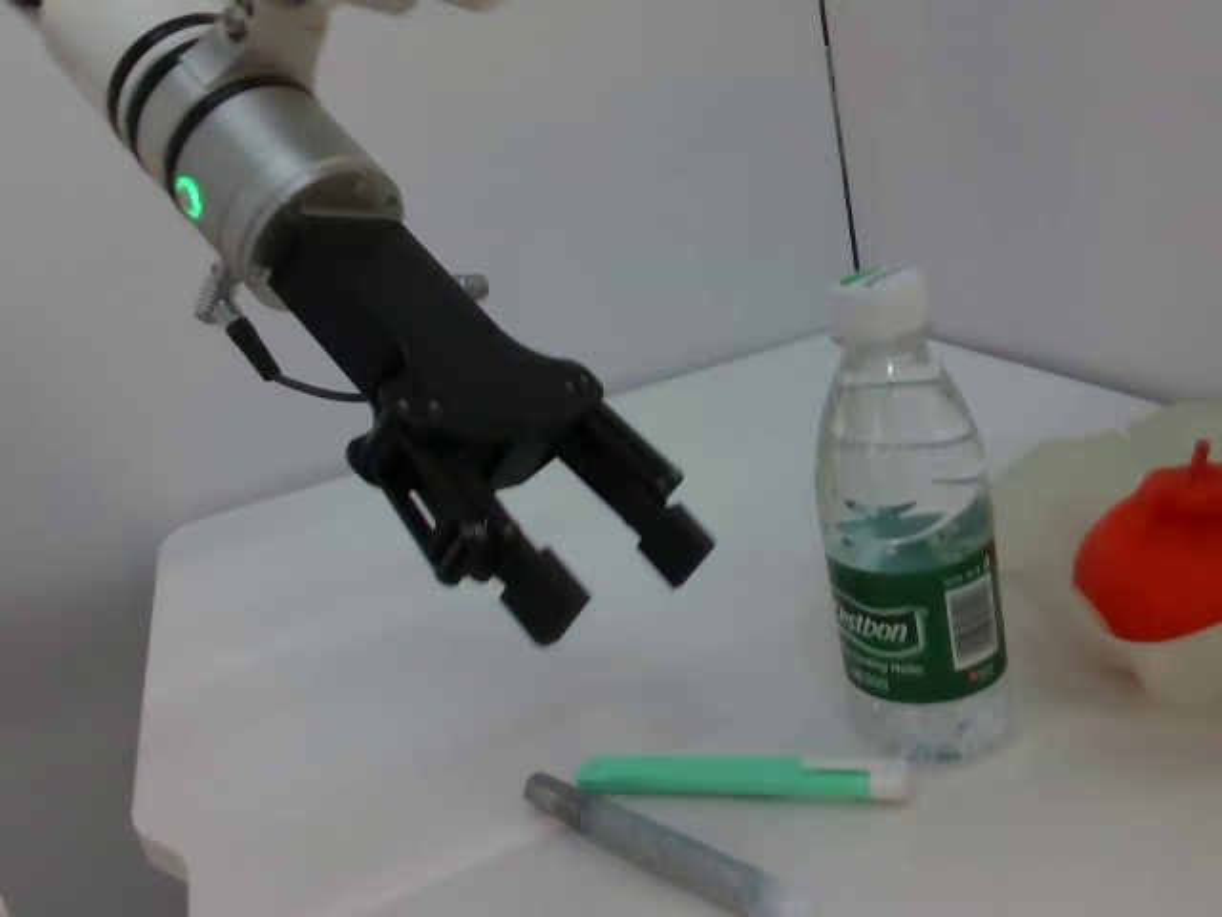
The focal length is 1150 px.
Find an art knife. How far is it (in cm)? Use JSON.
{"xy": [741, 776], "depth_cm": 41.9}
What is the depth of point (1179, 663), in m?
0.396
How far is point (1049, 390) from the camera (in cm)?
75.4
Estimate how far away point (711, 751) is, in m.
0.456
